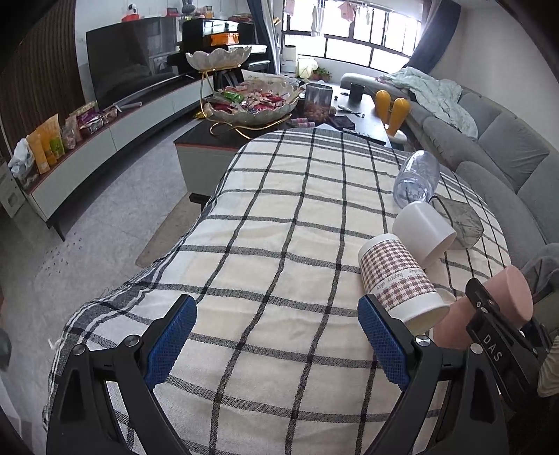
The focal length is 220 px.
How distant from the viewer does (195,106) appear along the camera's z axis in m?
1.66

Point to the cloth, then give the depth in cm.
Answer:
[280, 217], 25.9 cm

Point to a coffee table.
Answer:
(273, 126)

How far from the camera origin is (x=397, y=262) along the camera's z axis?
6.34 inches

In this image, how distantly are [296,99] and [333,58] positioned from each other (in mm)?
4238

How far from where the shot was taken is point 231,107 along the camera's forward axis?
0.52 meters

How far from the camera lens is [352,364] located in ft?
0.51

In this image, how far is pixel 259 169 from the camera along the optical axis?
0.32m

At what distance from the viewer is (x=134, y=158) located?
4.155 feet

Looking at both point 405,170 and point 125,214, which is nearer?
point 405,170

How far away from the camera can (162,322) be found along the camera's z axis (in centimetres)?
8.0

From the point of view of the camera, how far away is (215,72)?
1655 millimetres

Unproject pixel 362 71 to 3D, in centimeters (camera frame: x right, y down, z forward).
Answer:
(173.0, -333.7, 311.4)

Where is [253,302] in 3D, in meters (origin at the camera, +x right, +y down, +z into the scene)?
(-0.022, 0.060, 0.191)

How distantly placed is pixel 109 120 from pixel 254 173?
4.451 ft

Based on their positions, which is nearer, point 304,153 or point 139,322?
point 139,322

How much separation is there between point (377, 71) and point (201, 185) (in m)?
4.53

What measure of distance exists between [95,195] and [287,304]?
1.48 metres

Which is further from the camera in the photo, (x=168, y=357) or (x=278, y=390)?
(x=278, y=390)
